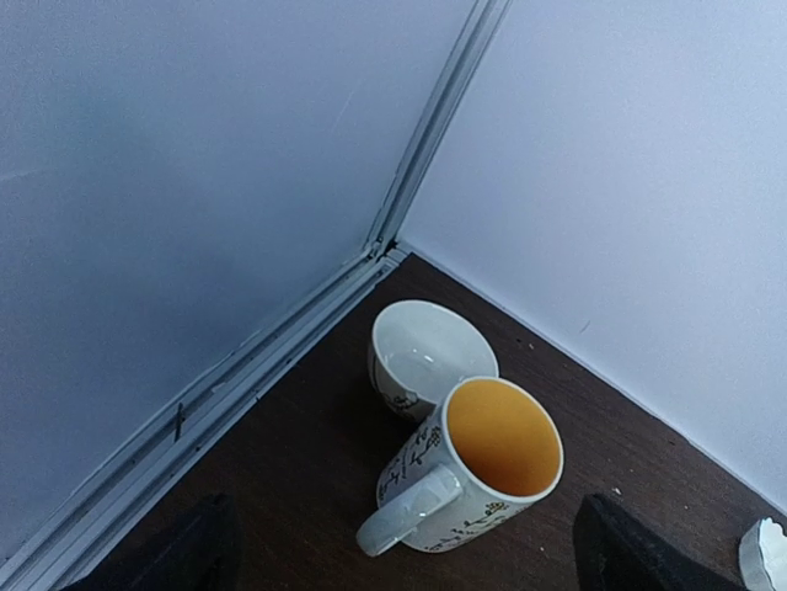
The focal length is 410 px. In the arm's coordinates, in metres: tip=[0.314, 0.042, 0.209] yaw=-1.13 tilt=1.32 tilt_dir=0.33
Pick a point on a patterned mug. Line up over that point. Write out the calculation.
Patterned mug: pixel (485, 458)
Spot straight below the gripper: below the picture
Error right in the picture ≈ 0.123 m
Error up in the picture ≈ 0.117 m
Picture right, in the arm's axes = (cos(yaw), sin(yaw)) = (cos(-1.13), sin(-1.13)) = (0.427, -0.904)
Picture up, in the arm's axes = (-sin(yaw), cos(yaw)) = (0.904, 0.427)
Move = error right × picture right + error up × picture up = 0.123 × (0.427, -0.904) + 0.117 × (0.904, 0.427) = (0.158, -0.061) m
Goal = tip + move = (0.314, 0.042) + (0.158, -0.061) = (0.472, -0.019) m
Length of the move = √(0.158² + (-0.061)²) = 0.169 m
Lined up before moving (within 0.02 m)? 0.169 ≥ 0.02, so no
